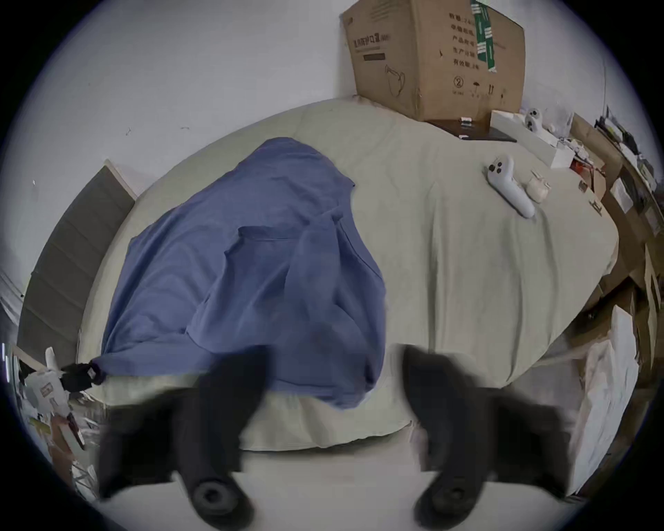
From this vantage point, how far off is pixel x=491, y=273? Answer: 179 mm, roughly.
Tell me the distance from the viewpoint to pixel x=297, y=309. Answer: 208 mm from the camera.
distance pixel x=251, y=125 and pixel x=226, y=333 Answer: It's about 973 mm.
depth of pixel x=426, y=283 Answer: Roughly 192 mm from the viewpoint.
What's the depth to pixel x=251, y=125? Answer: Looks like 749 mm.
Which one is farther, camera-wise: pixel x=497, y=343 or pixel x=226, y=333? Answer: It's pixel x=226, y=333.
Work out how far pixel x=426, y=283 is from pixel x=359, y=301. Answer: Somewhere around 74 mm.
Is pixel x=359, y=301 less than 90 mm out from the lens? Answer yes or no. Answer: no
